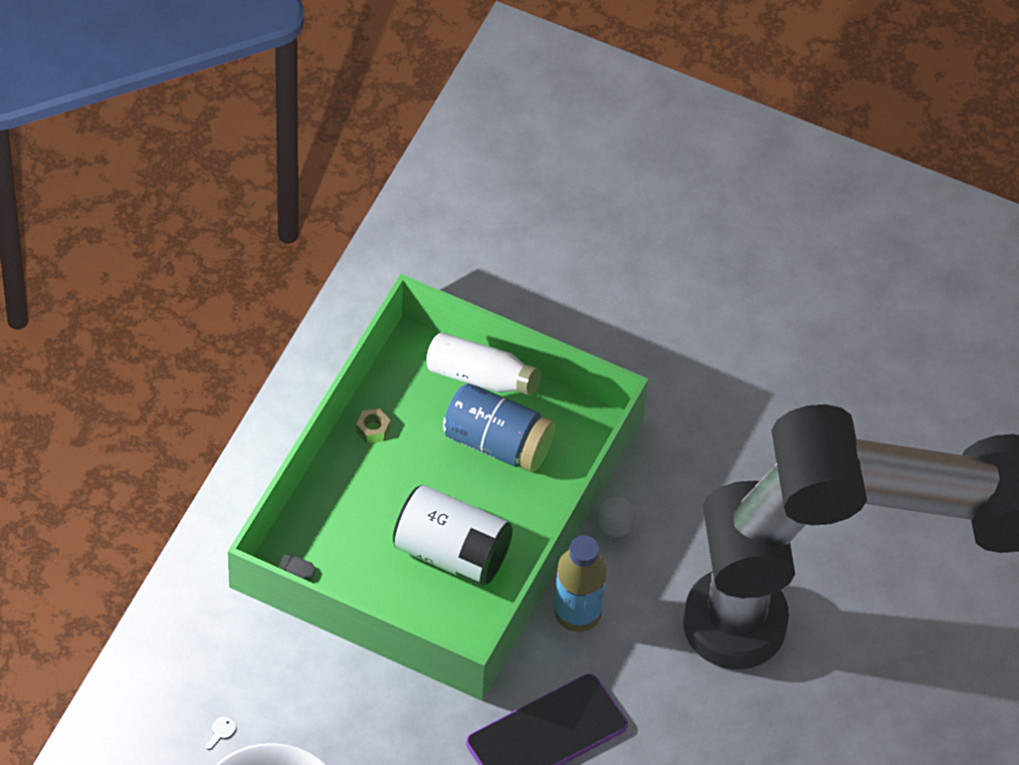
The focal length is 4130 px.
The bottle at (580,586) lies at roughly 4.29 meters from the camera.
Judging by eye, the plug at (298,567) is 4.38 meters from the camera.
Straight-line distance, the point at (835,652) to the can at (452,535): 0.42 meters.
